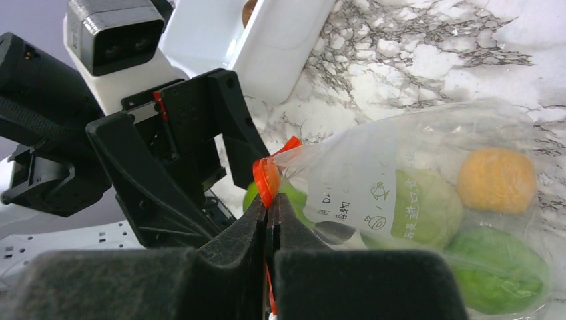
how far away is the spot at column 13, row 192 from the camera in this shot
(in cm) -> 24.8 cm
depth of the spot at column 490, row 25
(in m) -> 0.317 m
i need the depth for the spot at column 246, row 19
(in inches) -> 24.1 in
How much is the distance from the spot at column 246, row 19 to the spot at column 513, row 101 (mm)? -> 509 mm
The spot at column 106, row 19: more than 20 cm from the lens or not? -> nope
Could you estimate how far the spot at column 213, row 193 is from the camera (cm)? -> 61.9 cm
